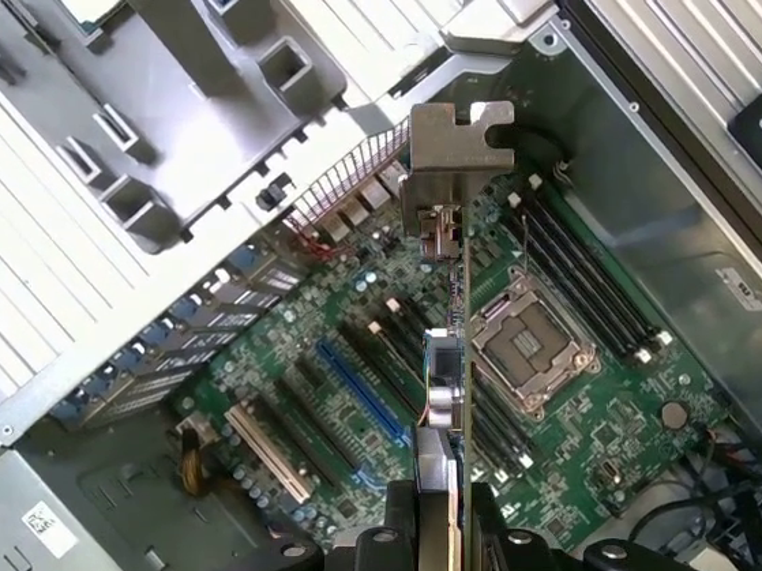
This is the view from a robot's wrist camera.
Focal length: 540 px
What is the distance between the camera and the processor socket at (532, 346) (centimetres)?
39.9 cm or so.
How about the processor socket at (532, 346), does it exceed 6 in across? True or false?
false
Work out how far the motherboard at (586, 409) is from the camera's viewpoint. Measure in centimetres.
It's about 40.2 cm away.
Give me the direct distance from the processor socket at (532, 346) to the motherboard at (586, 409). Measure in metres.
It's about 0.063 m.
